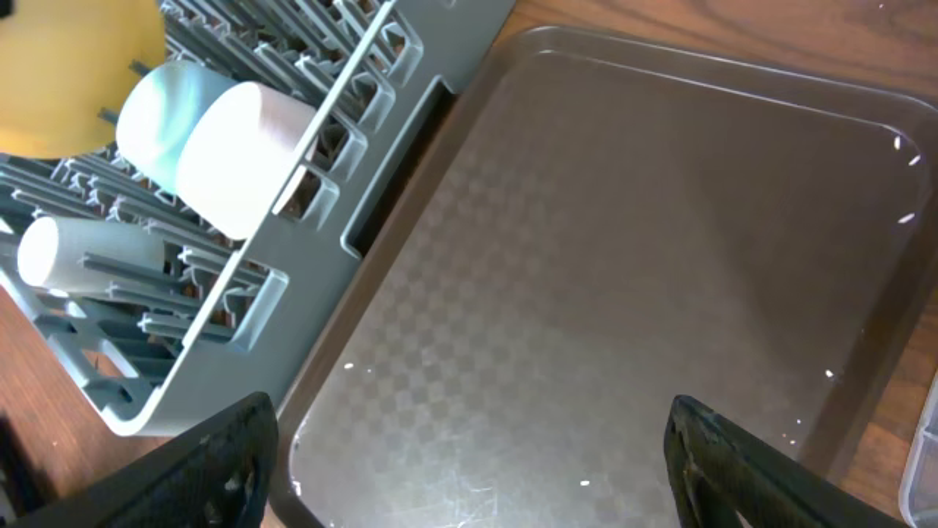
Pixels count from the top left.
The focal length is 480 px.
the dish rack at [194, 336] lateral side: left
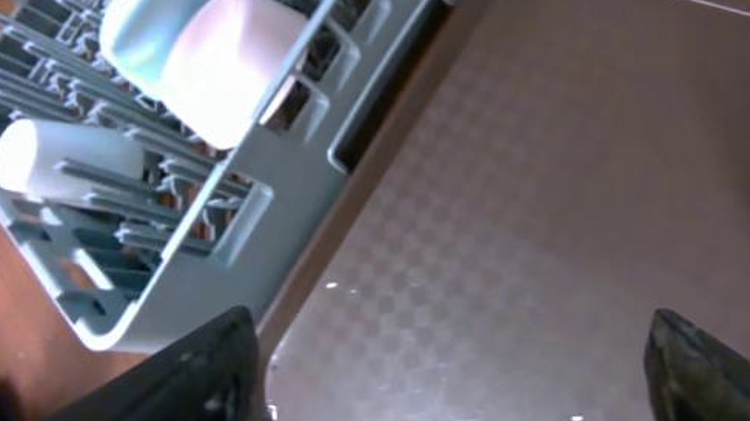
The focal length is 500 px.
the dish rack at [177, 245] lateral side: left
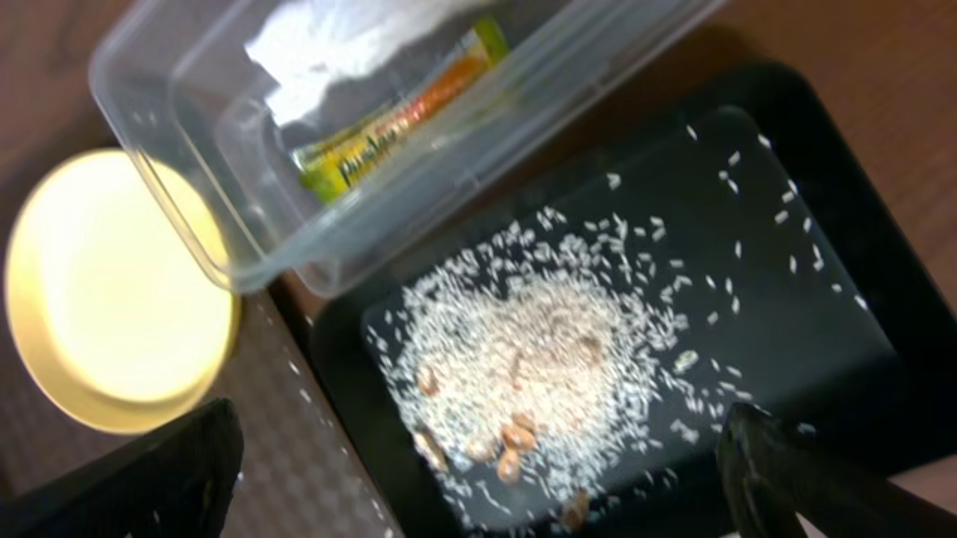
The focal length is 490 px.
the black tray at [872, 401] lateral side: right
